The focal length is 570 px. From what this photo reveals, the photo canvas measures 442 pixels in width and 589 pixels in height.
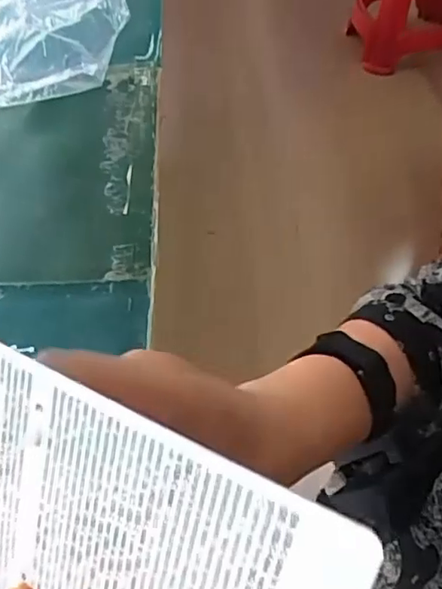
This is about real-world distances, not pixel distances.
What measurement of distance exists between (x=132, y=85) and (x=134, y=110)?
73 millimetres

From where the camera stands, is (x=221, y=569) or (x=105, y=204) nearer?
(x=221, y=569)

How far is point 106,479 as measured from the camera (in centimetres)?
15.3

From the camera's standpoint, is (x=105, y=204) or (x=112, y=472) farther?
(x=105, y=204)

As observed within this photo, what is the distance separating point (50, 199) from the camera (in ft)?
2.024

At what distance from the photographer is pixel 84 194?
618 mm

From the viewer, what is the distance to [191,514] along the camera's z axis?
5.59 inches

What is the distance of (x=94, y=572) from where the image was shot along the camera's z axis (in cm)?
16.2

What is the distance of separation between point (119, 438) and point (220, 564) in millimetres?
40

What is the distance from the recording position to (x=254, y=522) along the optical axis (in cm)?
13.4

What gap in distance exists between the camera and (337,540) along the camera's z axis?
0.410ft

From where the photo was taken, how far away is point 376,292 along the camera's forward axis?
377 mm

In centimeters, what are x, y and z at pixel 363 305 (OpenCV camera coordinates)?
(9.2, 0.8, 38.0)

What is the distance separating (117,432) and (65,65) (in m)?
0.622

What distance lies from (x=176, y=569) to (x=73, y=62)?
637 mm

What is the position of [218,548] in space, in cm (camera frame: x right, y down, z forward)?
(-0.1, 6.2, 14.0)

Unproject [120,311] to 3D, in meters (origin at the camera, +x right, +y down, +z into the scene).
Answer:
(-0.095, 0.016, 0.524)

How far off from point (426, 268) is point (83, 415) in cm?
30.4

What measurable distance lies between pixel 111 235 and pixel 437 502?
411 millimetres

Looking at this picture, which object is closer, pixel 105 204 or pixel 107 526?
pixel 107 526

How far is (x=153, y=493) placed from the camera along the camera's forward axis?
147mm
